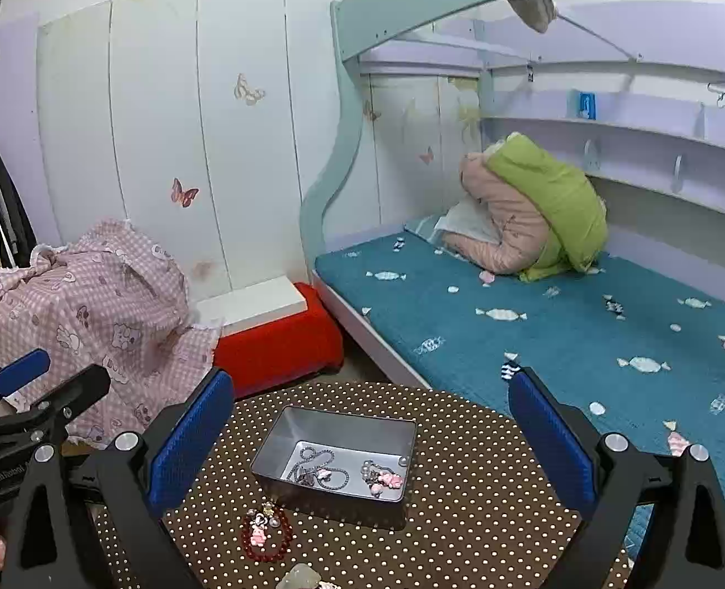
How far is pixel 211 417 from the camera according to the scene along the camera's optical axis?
0.311ft

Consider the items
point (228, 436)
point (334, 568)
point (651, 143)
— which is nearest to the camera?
point (334, 568)

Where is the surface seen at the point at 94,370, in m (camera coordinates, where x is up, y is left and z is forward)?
(-0.043, 0.143, 0.138)

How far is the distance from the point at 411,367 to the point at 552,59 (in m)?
1.592

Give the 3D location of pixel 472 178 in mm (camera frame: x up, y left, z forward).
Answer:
(490, -468, 1344)

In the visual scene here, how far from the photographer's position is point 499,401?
748 millimetres

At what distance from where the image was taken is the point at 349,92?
1.378m

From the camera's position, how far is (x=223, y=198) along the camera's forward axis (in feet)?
4.450

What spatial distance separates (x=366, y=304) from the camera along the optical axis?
4.030ft

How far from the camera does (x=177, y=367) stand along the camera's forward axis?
112.1 centimetres

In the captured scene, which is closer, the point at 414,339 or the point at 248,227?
the point at 414,339

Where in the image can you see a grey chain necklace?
(315, 468)

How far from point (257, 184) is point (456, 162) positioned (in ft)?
3.613

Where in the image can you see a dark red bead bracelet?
[265,529]

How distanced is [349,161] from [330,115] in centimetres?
23.7

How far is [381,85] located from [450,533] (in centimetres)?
171.0

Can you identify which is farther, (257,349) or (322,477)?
(257,349)

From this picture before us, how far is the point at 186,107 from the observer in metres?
1.124

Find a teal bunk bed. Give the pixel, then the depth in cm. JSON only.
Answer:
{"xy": [565, 335], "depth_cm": 91.0}

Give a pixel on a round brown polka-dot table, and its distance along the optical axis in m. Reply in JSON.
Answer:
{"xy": [454, 552], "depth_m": 0.241}

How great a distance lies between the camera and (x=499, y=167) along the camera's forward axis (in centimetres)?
122.6

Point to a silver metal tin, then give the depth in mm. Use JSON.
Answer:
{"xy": [340, 427], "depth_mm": 348}
